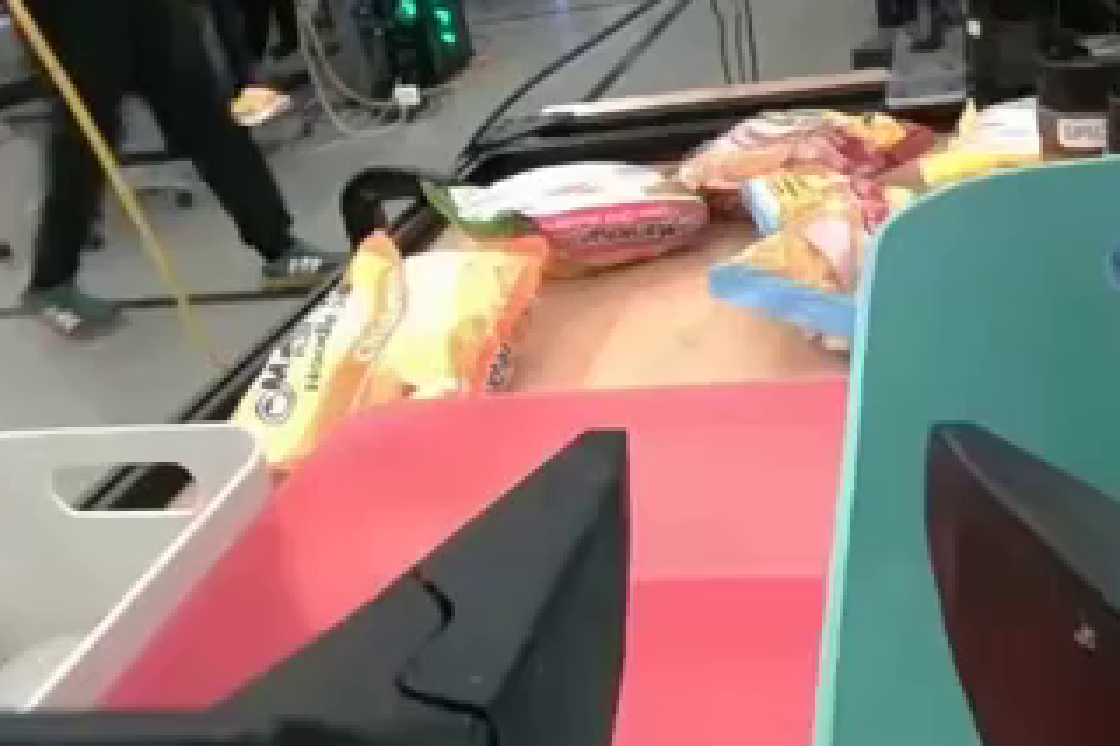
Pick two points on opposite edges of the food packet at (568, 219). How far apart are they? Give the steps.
Real size ≈ 13.0 cm
Edge pixels: (466, 233), (702, 201)
Size in pixels = √((702 - 466)² + (233 - 201)²) = 238 px
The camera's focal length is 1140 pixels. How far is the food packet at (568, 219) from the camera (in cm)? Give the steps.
Depth = focal length · real size / size in pixels = 1140 · 13.0 / 238 = 62.3 cm
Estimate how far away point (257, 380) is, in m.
0.522
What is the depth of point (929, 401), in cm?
30.0
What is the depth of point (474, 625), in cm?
6.7
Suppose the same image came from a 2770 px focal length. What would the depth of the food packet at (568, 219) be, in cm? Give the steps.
Depth = focal length · real size / size in pixels = 2770 · 13.0 / 238 = 151.3 cm
